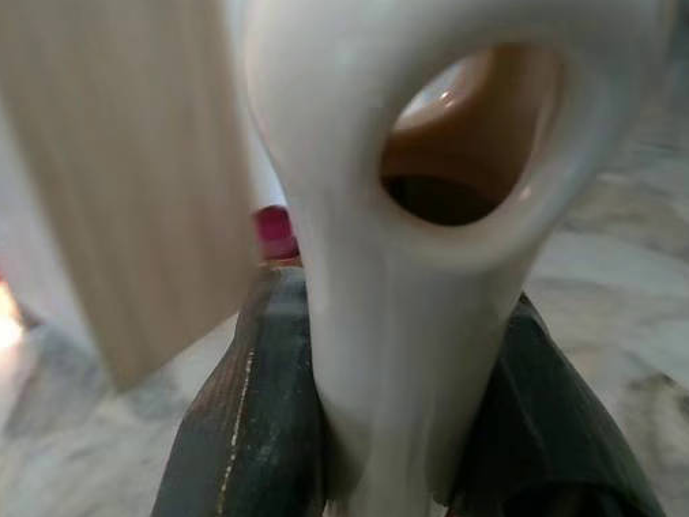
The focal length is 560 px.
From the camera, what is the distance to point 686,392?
103.4 cm

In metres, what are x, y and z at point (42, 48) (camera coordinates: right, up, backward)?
(-0.465, 0.324, -0.846)

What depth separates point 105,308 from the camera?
1.032m

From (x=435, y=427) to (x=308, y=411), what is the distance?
1.5 centimetres

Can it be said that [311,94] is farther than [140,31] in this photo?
No

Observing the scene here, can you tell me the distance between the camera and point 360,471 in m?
0.069

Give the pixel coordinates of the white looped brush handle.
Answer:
(443,109)

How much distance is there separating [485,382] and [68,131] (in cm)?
97.7

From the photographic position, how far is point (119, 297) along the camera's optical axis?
1.051 m

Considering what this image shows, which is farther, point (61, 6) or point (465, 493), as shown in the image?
point (61, 6)

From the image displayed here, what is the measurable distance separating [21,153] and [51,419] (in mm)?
532

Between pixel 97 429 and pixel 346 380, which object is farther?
pixel 97 429

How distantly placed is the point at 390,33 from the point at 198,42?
3.549ft

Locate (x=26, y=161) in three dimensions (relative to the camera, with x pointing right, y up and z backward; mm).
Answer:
(-502, 154, -868)

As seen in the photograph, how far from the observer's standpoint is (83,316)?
3.301 ft

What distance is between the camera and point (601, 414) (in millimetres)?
67

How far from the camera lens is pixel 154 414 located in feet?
3.524

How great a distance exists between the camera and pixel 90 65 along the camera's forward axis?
2.932 ft
